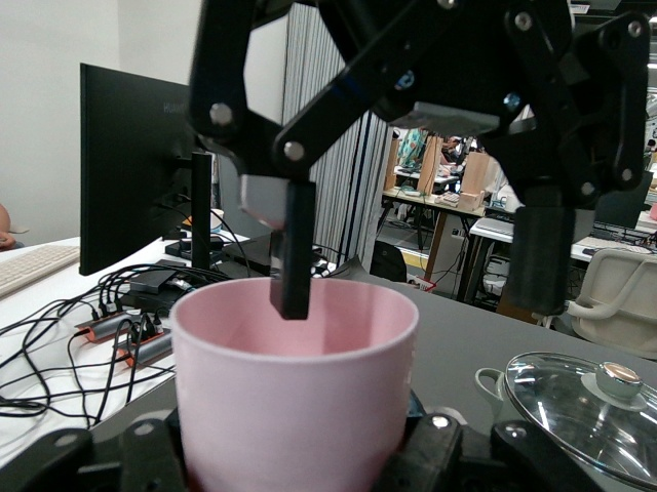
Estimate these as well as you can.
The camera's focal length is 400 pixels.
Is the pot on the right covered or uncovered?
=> The pot is covered with its lid.
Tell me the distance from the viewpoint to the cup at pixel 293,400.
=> about 0.081 meters
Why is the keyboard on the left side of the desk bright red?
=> The keyboard on the left isn't red; it's a pale, off-white colour.
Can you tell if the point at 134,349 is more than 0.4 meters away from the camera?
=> yes
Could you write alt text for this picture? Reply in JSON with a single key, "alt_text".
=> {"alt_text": "Black robot gripper fingers around a pink cup on a desk, with a lidded pot, a monitor and tangled cables nearby in an office."}
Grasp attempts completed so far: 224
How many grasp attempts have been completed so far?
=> So far, 224 grasp attempts have been completed.
